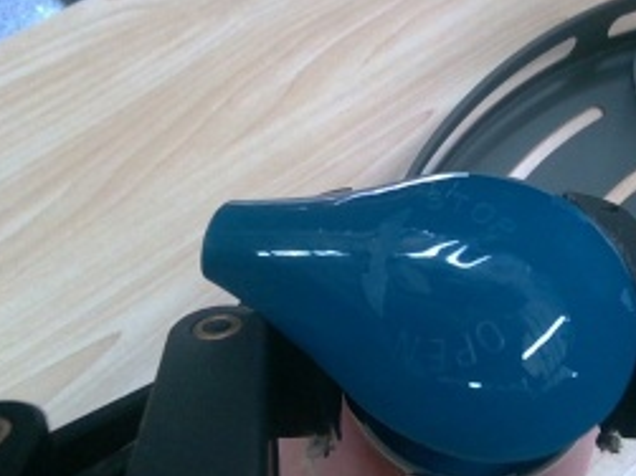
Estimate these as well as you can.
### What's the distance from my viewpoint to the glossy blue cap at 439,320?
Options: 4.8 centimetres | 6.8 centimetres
6.8 centimetres

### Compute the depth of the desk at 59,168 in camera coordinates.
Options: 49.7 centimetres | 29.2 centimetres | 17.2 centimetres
29.2 centimetres

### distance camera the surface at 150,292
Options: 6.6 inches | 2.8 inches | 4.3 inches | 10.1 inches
10.1 inches

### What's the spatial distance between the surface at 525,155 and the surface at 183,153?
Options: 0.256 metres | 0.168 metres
0.168 metres

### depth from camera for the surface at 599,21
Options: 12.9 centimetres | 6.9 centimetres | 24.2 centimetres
24.2 centimetres

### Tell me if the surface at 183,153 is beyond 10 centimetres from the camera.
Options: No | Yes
Yes

